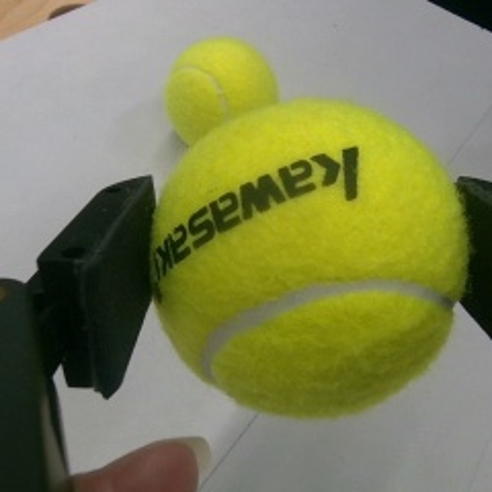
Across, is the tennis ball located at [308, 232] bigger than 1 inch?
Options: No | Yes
Yes
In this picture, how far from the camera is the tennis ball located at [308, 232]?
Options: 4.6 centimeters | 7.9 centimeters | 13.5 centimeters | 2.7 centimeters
7.9 centimeters
